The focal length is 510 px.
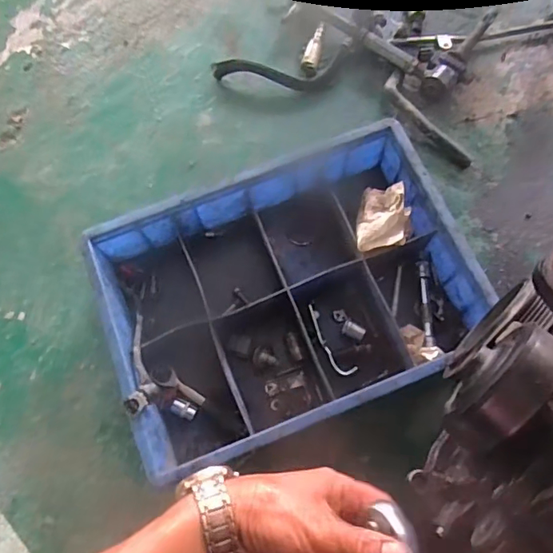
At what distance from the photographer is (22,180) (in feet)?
2.524

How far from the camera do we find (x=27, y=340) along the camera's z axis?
2.277ft

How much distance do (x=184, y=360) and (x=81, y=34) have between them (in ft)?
1.915

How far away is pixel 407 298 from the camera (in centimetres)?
68.0

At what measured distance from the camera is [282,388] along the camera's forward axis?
64.9cm

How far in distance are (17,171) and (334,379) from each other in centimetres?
56.2

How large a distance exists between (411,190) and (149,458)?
0.452 metres

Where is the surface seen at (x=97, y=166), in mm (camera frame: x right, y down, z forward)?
(-269, -165, 771)

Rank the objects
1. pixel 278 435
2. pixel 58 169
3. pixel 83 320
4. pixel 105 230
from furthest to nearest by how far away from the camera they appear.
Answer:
pixel 58 169
pixel 83 320
pixel 105 230
pixel 278 435

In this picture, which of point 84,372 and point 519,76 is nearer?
point 84,372

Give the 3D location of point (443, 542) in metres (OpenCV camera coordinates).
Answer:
(0.144, 0.230, 0.445)

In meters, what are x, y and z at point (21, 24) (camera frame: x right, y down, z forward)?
(-0.430, -0.425, 0.866)

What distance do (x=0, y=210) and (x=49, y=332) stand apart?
0.693 feet

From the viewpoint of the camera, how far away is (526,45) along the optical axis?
0.805m

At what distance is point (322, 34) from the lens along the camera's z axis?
808 millimetres

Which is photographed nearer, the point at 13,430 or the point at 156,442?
the point at 156,442

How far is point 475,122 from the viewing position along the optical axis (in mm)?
775

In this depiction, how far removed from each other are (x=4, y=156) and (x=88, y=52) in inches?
8.65

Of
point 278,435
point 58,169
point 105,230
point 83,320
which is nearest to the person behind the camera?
point 278,435

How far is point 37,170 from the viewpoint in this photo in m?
0.773

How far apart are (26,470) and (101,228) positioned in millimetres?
320

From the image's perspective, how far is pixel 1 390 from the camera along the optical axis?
675 millimetres
